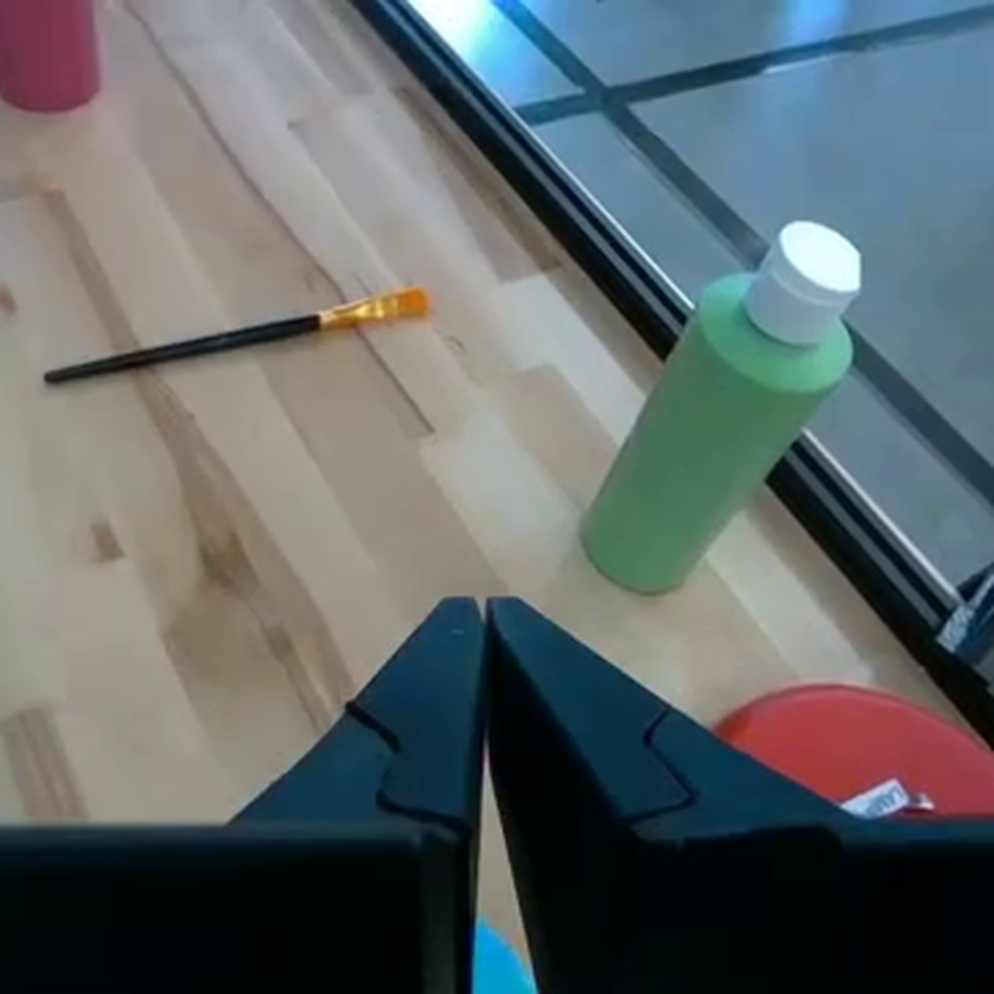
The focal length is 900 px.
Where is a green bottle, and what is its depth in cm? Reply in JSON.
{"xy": [760, 357], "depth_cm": 26.7}
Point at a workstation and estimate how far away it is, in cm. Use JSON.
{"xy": [103, 575], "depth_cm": 35.1}
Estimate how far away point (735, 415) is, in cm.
28.0
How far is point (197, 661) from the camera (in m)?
0.336
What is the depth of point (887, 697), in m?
0.337
